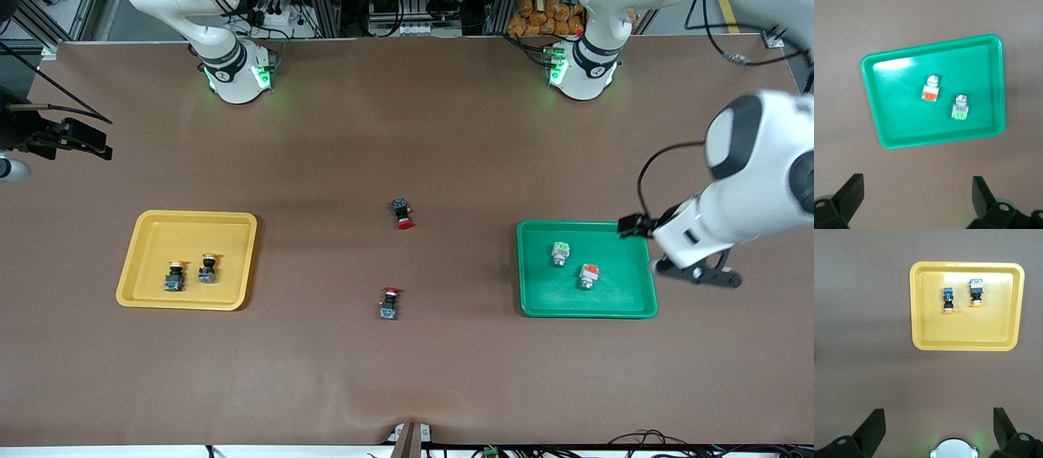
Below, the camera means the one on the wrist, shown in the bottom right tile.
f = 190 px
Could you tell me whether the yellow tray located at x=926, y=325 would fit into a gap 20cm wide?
No

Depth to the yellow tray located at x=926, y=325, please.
59.6cm

